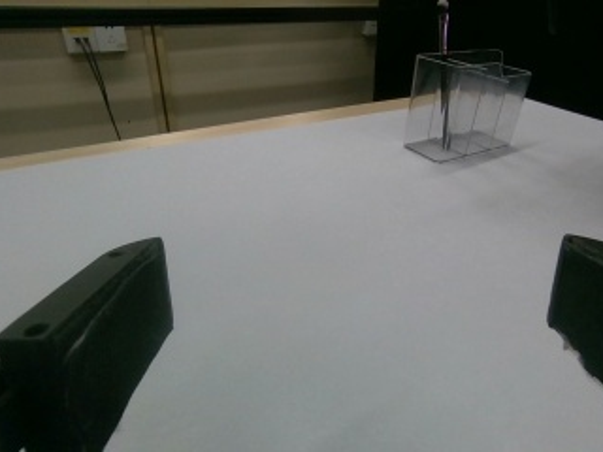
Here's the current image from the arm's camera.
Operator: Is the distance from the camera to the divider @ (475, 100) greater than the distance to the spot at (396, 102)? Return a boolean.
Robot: false
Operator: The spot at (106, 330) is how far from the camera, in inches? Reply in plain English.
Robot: Relative to the camera, the spot at (106, 330) sits at a depth of 3 inches.
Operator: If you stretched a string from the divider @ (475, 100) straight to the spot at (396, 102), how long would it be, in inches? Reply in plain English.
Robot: Measured in 3D, the distance from the divider @ (475, 100) to the spot at (396, 102) is 11 inches.
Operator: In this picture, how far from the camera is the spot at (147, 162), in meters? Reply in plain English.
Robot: In camera coordinates, the spot at (147, 162) has a depth of 0.41 meters.
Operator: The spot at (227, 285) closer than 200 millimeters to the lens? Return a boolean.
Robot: false
